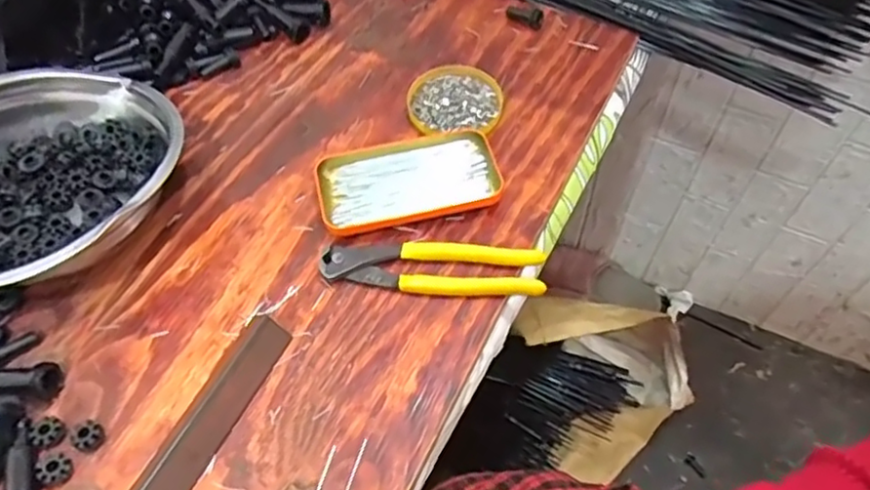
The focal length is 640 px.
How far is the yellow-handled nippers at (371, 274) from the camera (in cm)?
47.4
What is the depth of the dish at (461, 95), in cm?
57.0
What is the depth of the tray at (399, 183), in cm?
51.6
